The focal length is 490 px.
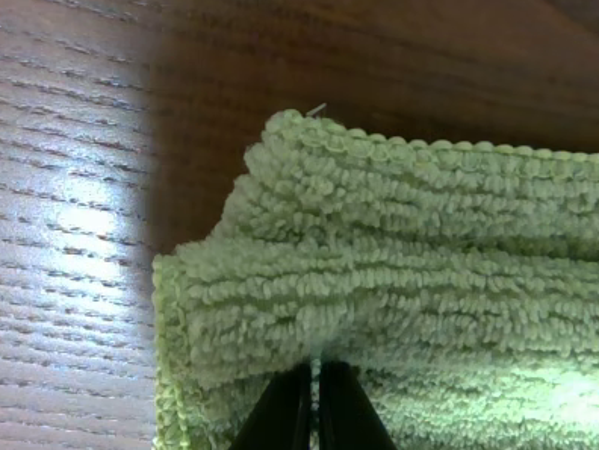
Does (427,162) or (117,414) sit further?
(117,414)

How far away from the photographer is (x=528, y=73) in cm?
7.6

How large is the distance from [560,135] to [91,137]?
0.077 meters

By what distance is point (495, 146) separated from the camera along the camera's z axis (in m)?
0.076

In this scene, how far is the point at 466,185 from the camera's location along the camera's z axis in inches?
3.03

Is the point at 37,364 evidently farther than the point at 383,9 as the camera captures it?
Yes

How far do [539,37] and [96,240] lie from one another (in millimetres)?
79

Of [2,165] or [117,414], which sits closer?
[2,165]

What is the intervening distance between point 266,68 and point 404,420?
6.8 centimetres

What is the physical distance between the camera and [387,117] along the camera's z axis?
7.8 cm

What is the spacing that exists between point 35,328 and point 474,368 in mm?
79

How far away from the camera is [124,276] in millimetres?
88

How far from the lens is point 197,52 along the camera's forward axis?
73 mm

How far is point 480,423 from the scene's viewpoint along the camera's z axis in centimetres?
9.5

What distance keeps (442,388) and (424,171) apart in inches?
1.60

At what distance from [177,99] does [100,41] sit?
0.044 feet

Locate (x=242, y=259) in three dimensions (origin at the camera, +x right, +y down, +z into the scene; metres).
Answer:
(-0.009, 0.005, 0.077)

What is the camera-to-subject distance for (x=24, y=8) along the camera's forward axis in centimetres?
6.9

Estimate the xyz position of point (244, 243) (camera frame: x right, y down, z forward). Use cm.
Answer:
(-0.9, 0.3, 7.9)

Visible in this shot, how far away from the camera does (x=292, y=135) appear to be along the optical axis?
0.072m

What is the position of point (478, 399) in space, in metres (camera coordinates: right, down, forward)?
(0.033, 0.032, 0.091)
